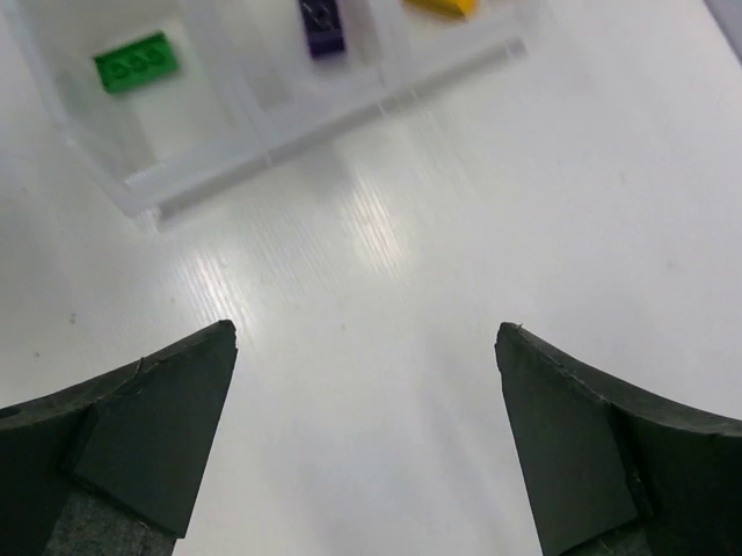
Between the green lego brick located at (143, 60) and the purple lego located at (320, 20), which would max() with key set to pixel x return, the purple lego located at (320, 20) or the green lego brick located at (143, 60)?
the purple lego

Seen from the camera, in which direction would pushing the green lego brick located at (143, 60) sideways first bring it nearer to the purple lego located at (320, 20): right or left?
right

